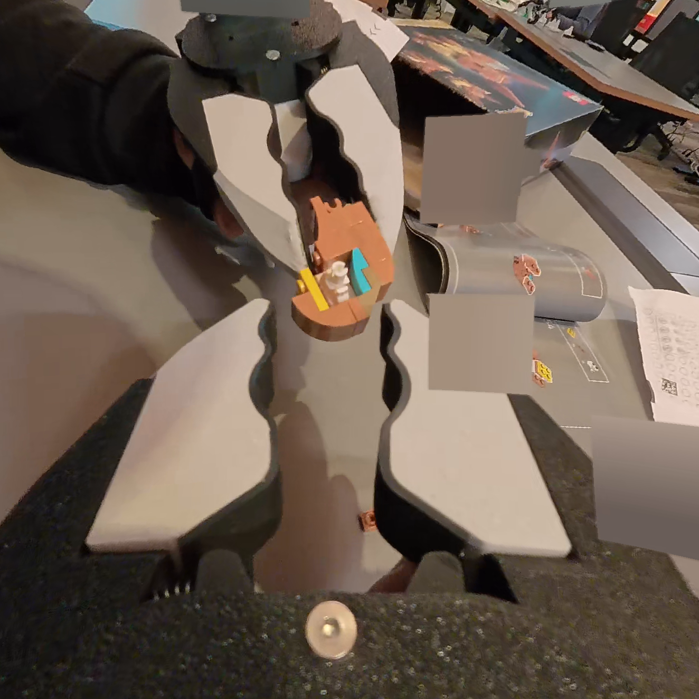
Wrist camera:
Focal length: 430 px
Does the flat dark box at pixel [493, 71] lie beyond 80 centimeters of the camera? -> no
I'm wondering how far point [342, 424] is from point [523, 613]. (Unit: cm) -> 16.7 centimeters
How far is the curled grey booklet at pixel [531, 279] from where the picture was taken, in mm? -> 295 millimeters
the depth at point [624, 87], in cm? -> 204.1 centimeters
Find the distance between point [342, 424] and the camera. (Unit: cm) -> 21.9 centimeters
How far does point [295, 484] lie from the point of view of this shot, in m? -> 0.191 meters
